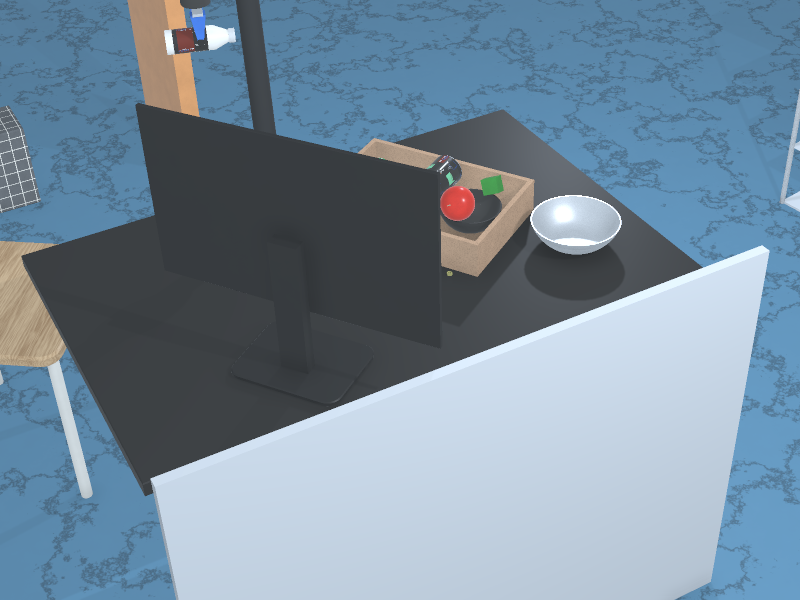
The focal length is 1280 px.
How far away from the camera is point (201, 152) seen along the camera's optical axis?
6.910 ft

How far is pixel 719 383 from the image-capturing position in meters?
2.464

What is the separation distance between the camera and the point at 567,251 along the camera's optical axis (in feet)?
8.200

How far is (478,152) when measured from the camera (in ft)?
9.382

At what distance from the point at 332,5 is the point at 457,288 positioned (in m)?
3.128

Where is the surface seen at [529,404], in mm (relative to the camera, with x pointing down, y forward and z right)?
(181, 2217, 224)

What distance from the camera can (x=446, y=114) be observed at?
15.008 feet

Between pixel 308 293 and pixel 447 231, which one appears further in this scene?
pixel 447 231

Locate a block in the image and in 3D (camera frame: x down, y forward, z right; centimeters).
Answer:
[492, 185], at (-23.2, 259.8, 18.8)

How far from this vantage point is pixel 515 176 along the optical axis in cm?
263.6

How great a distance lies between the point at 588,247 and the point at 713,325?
28.7 cm

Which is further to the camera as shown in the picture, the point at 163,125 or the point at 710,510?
the point at 710,510

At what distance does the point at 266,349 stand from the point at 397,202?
482 millimetres

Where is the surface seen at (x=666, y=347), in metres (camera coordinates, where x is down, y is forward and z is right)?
(0.086, 2.320, 0.483)

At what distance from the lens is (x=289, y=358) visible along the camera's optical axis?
7.422 feet

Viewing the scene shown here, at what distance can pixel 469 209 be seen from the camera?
99.59 inches

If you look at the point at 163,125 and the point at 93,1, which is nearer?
the point at 163,125

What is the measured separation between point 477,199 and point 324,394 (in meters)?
0.640
